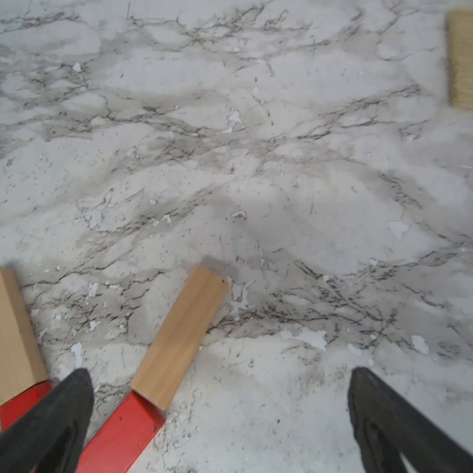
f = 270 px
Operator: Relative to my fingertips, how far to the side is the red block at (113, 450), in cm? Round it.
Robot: 6 cm left
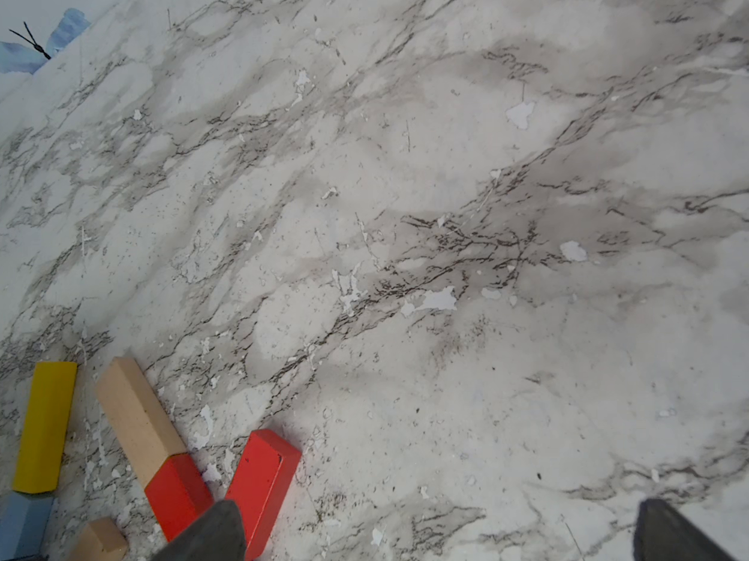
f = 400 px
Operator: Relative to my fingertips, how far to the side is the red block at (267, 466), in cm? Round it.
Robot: 9 cm left
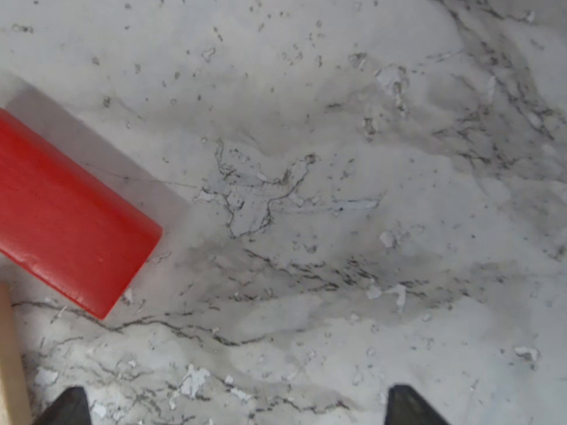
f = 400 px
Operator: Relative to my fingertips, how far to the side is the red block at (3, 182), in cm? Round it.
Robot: 6 cm left
